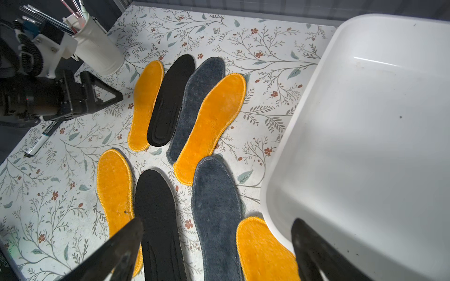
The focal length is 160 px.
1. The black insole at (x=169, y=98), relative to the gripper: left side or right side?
Left.
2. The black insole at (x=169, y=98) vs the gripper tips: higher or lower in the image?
Higher.
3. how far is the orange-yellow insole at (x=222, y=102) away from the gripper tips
25.8 centimetres.
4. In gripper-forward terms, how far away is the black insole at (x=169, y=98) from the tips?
30.5 centimetres.
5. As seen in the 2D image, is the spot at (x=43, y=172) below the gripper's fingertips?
No.
